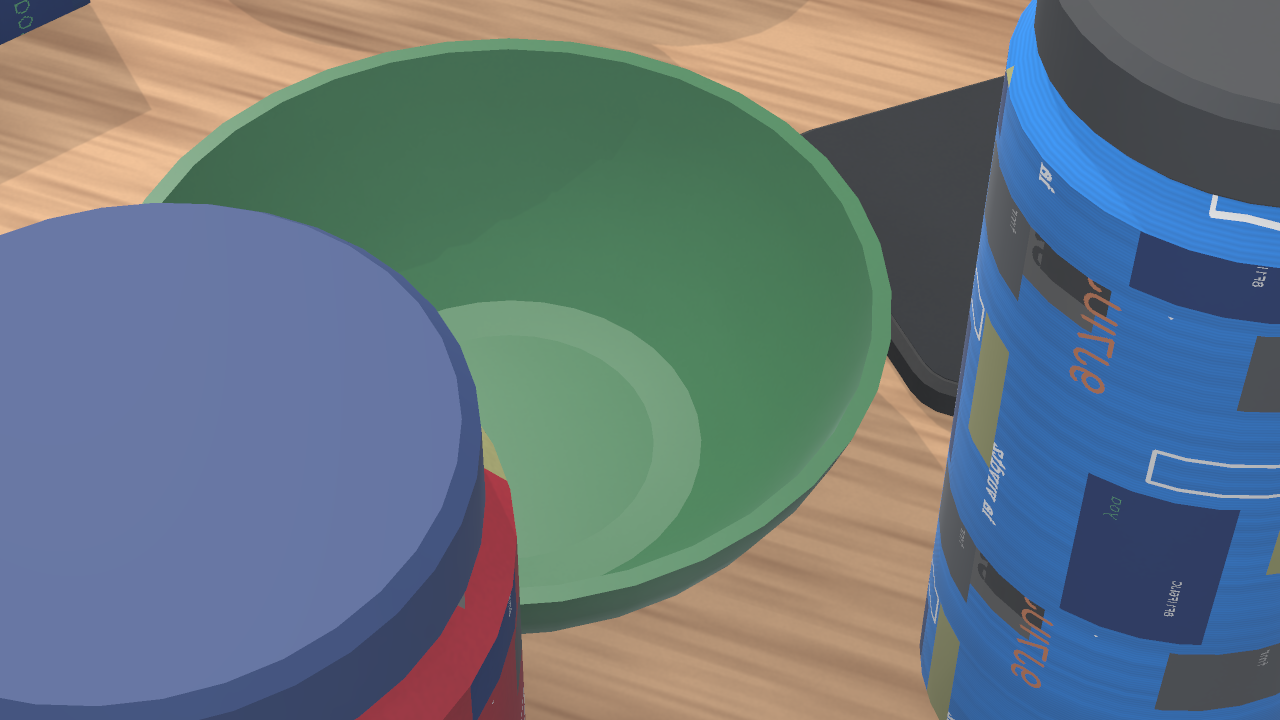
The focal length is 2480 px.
the bowl seen at (594, 288) camera distance (cm): 44.1
the bowl seen at (594, 288)–point (6, 548) distance (cm): 20.3
measured depth of point (6, 548) (cm): 24.8
point (911, 193) depth (from camera) (cm): 45.7
